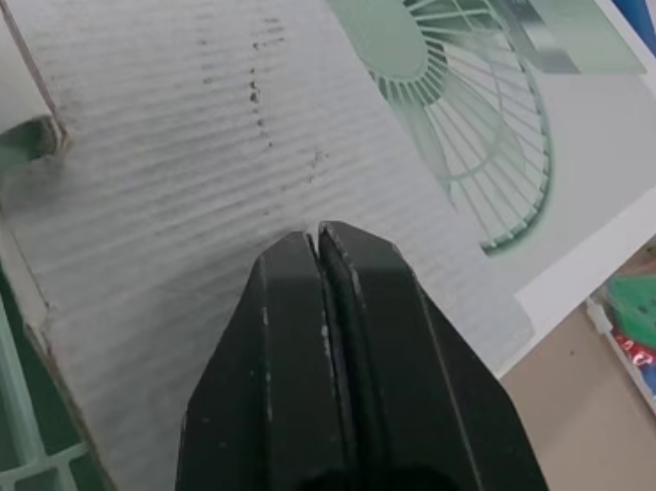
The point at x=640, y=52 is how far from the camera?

241 mm

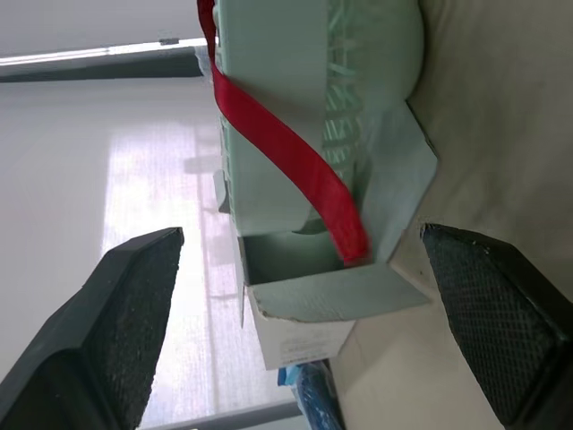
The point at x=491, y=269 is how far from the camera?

71 mm

